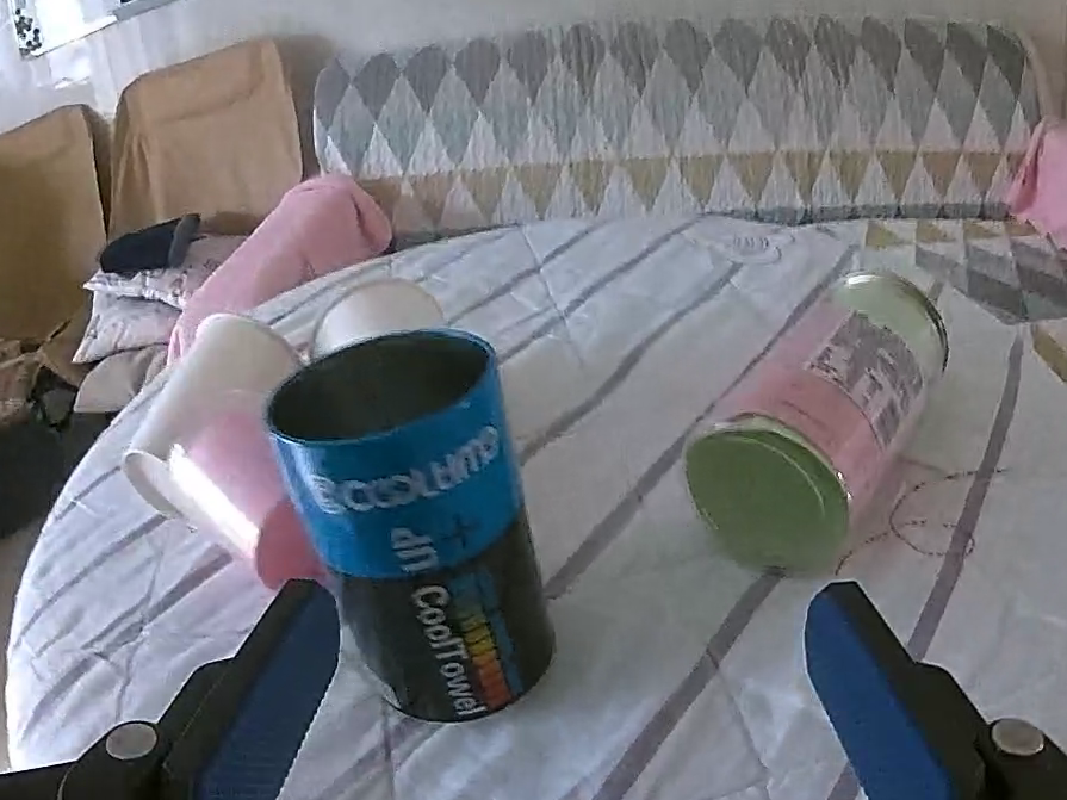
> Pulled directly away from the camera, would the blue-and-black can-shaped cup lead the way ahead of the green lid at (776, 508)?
no
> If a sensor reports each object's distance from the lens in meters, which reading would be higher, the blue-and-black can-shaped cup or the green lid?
the green lid
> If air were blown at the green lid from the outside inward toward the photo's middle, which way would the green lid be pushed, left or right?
left
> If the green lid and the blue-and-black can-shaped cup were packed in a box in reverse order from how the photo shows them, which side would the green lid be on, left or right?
left
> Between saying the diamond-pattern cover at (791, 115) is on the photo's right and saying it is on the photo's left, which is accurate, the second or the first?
the first
